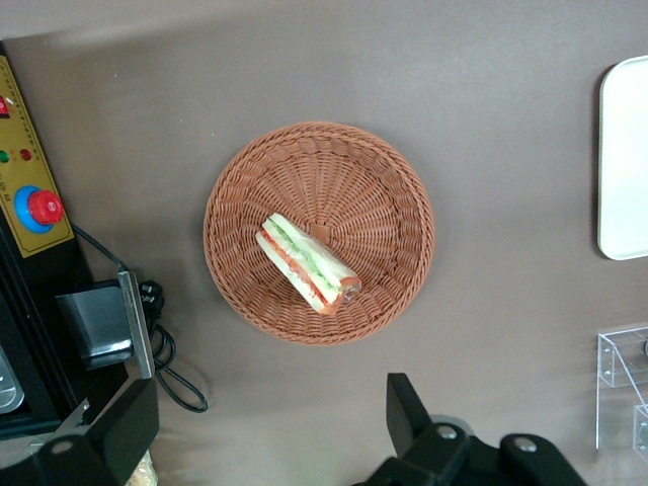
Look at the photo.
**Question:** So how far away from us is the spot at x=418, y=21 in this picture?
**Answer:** About 0.475 m from the camera.

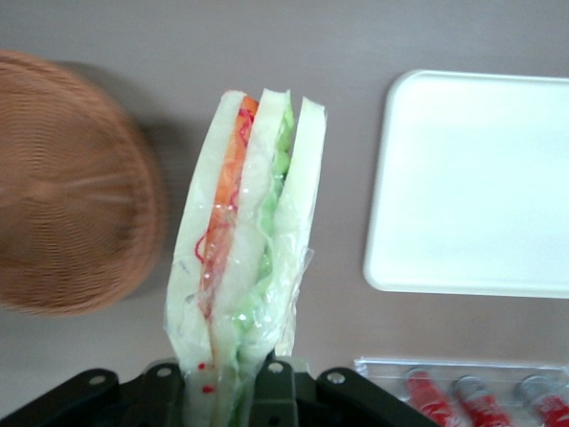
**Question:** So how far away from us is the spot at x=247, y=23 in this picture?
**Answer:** About 0.384 m from the camera.

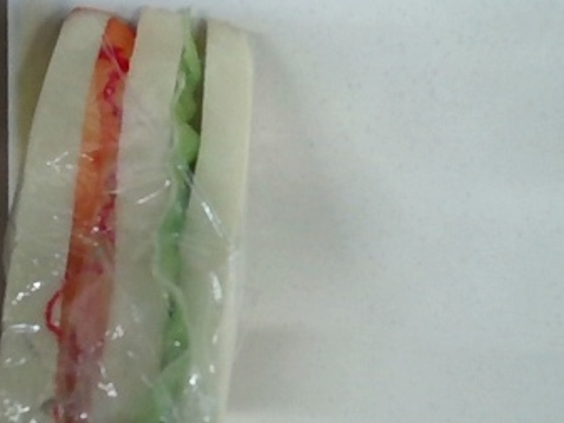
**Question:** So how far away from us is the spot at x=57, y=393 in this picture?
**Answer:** About 0.108 m from the camera.

